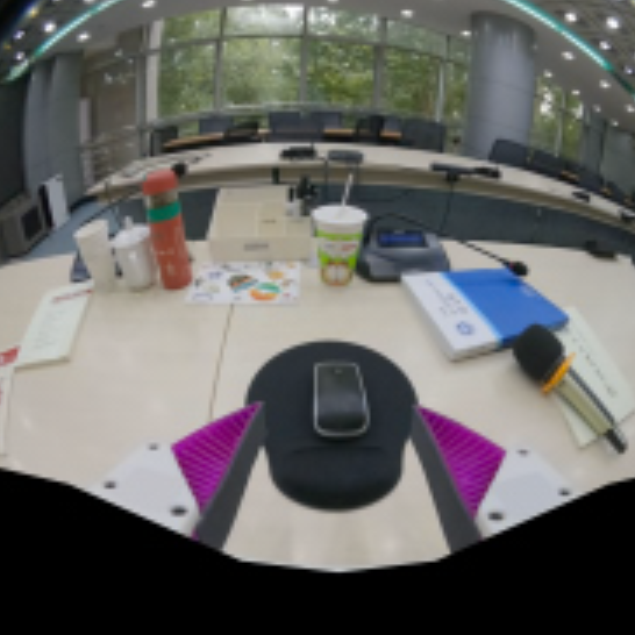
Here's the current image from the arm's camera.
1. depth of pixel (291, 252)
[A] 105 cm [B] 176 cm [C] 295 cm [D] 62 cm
[D]
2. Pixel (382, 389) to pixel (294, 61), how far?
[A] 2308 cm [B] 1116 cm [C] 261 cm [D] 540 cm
[D]
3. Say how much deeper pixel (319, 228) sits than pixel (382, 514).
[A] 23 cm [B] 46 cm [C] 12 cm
[A]
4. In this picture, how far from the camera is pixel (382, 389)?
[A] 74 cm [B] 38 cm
[B]
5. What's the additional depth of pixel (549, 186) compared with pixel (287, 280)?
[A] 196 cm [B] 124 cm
[B]
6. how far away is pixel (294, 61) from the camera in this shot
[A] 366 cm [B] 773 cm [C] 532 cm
[A]
